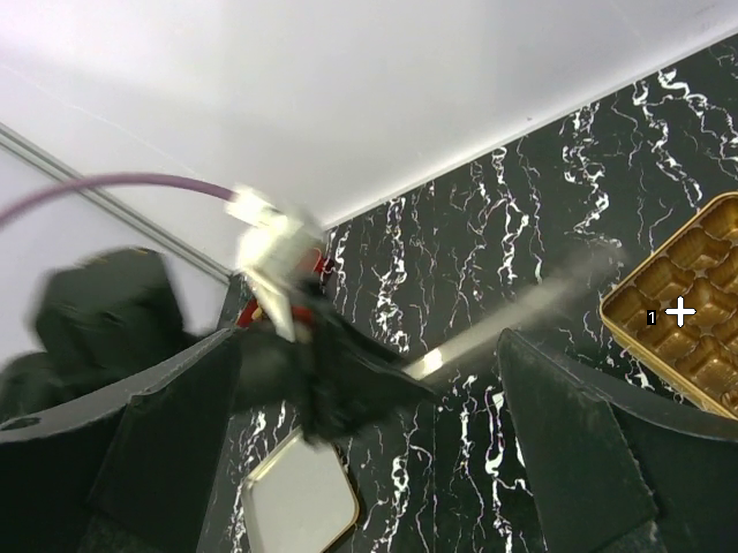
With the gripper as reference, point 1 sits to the right.
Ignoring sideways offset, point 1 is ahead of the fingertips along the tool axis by 184 millimeters.
